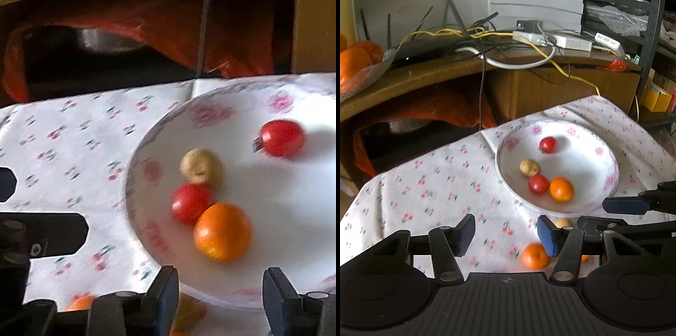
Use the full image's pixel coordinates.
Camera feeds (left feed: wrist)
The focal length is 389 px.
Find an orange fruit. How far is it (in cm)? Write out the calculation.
Pixel: (222, 231)
Edge pixels: (199, 218), (249, 249)
Size in the image = sqrt((249 - 199)^2 + (249 - 218)^2) = 59 px
Physical size ≈ 3.2 cm
Depth = focal length * physical size / size in the image = 389 * 3.2 / 59 = 21.1 cm
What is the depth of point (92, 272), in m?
0.23
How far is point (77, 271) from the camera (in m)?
0.24
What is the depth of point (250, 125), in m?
0.29
